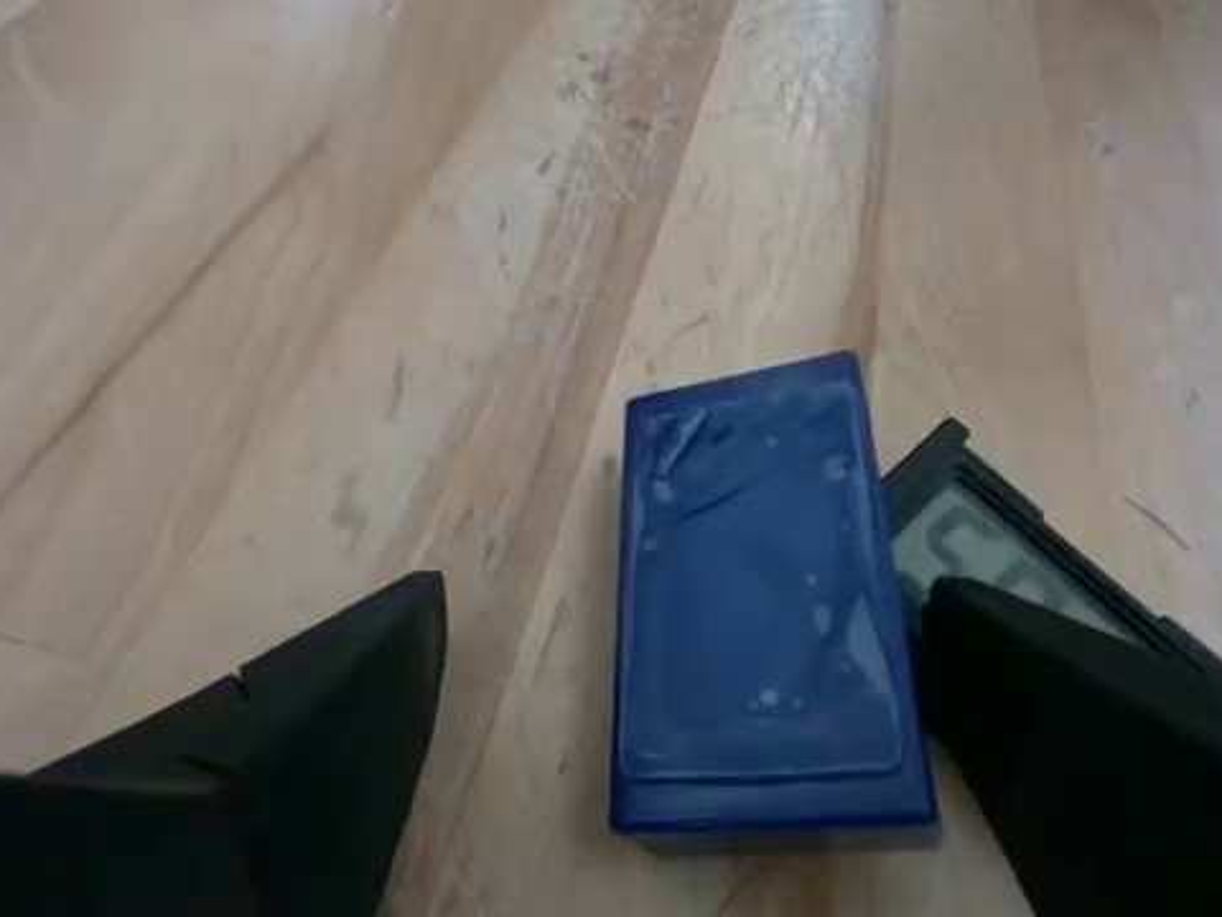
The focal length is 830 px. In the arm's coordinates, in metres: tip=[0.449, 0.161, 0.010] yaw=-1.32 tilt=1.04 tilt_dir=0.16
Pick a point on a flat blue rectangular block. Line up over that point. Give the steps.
Flat blue rectangular block: at (762, 599)
Going straight down, the gripper lands at: (678, 597)
Error right in the image ≈ 0.007 m
Error up in the image ≈ -0.007 m
Image right, in the arm's axes = (cos(yaw), sin(yaw)) = (cos(-1.32), sin(-1.32)) = (0.248, -0.969)
Image up, in the arm's axes = (-sin(yaw), cos(yaw)) = (0.969, 0.248)
Move = error right * image right + error up * image up = 0.007 * (0.248, -0.969) + (-0.007) * (0.969, 0.248) = (-0.005, -0.009) m
Target = tip + move = (0.449, 0.161) + (-0.005, -0.009) = (0.444, 0.152) m
Distance to move = sqrt((-0.005)^2 + (-0.009)^2) = 0.010 m
Lined up before the move (within 0.02 m)? 0.010 < 0.02, so yes
